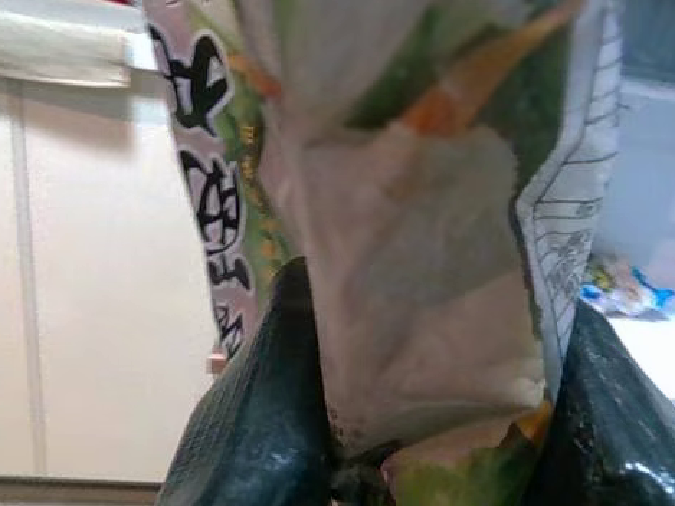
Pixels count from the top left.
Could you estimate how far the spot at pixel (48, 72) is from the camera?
Approximately 65.9 cm
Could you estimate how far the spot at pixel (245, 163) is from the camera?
Approximately 11.8 cm
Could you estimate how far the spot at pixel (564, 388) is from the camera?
Approximately 6.2 cm
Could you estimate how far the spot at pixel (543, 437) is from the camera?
Approximately 6.3 cm
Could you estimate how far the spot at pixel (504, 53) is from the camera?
Approximately 5.8 cm
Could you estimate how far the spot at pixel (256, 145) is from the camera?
Approximately 11.3 cm
